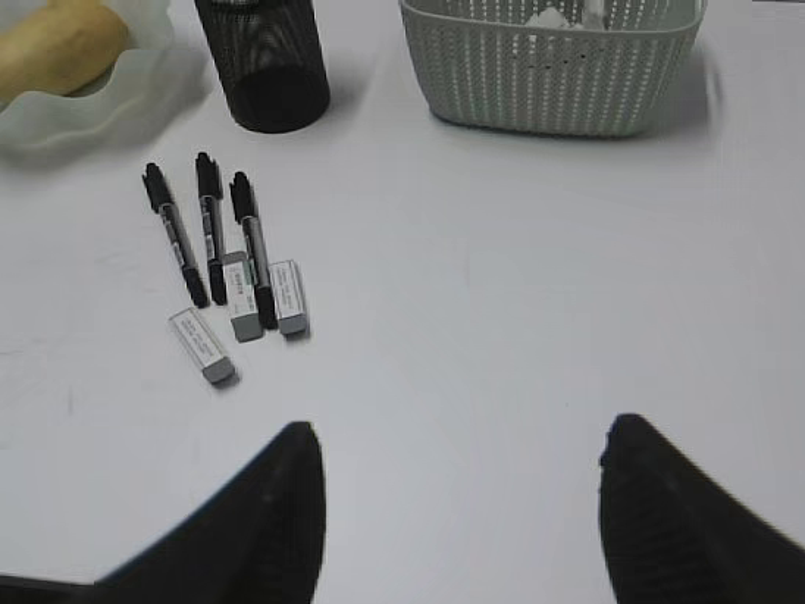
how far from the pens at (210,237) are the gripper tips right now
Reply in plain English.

Straight-line range from the fingertips to the pens at (210,237): 381mm.

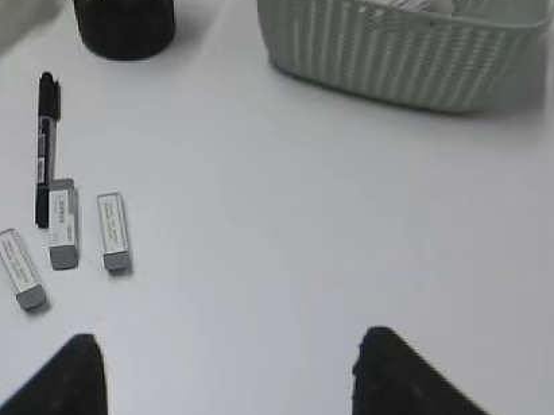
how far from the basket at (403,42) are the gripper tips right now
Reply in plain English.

Straight-line range from the fingertips to the basket at (403,42): 365mm.

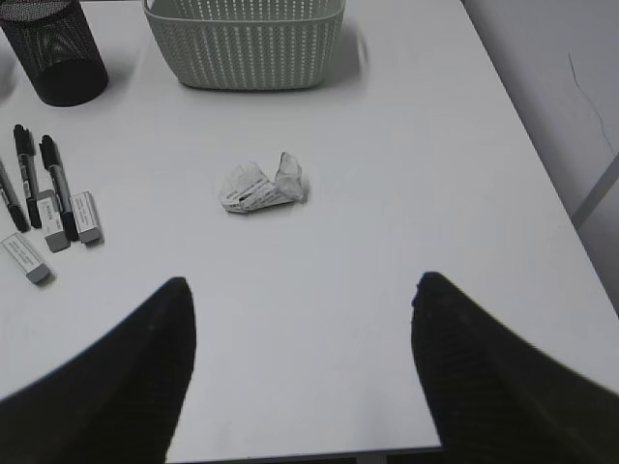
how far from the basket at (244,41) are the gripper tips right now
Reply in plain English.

Straight-line range from the fingertips to the basket at (244,41): 402mm.

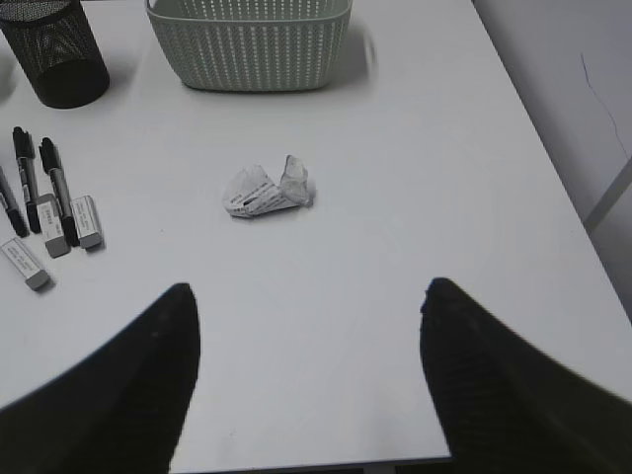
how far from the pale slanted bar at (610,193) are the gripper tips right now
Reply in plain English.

Straight-line range from the fingertips to the pale slanted bar at (610,193): 420mm.

